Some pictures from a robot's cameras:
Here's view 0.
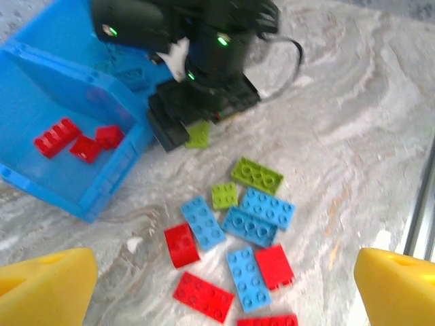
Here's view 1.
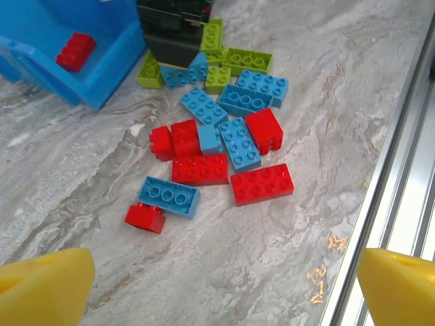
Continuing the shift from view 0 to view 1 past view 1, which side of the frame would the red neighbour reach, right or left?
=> right
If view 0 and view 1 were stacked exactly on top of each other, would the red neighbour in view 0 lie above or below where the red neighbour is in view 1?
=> below
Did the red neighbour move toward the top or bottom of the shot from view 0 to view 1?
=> top
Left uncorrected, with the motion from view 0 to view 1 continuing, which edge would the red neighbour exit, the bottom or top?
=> top
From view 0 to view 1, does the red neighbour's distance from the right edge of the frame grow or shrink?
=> shrink
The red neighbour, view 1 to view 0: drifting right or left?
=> left
